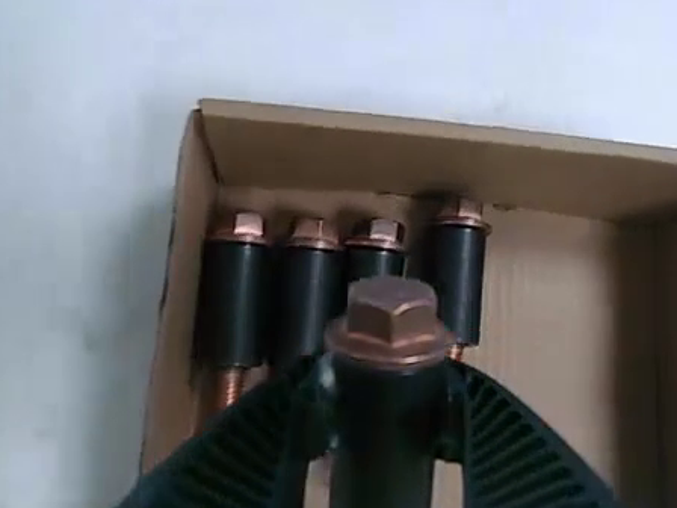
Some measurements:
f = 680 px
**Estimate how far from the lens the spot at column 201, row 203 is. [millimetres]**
~194 mm

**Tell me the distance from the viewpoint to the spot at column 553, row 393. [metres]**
~0.21 m

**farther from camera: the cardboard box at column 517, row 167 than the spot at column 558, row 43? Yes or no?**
No

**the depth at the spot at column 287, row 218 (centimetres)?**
~21 cm

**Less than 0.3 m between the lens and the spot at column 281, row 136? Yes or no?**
Yes

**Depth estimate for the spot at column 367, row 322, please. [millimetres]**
~118 mm

